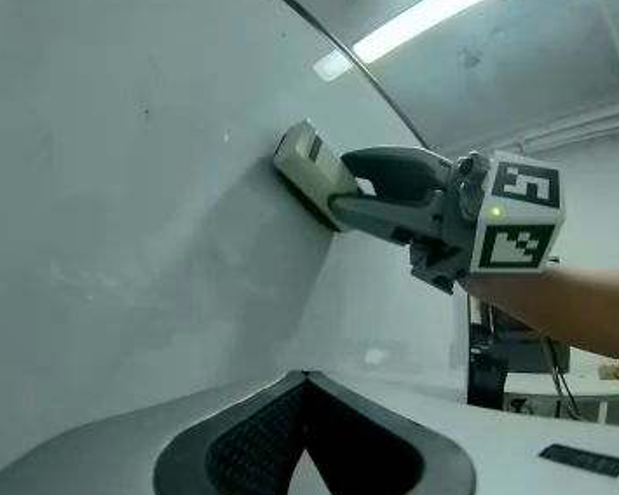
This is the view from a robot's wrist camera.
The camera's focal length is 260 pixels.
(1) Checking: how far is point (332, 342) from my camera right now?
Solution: approximately 10.2 inches
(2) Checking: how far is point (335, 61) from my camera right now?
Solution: approximately 13.9 inches
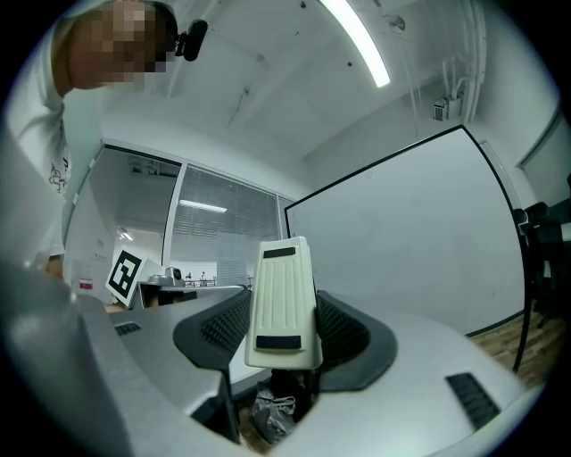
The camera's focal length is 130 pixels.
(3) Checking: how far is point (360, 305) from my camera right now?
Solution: approximately 21.3 inches
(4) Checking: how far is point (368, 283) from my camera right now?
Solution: approximately 21.2 inches
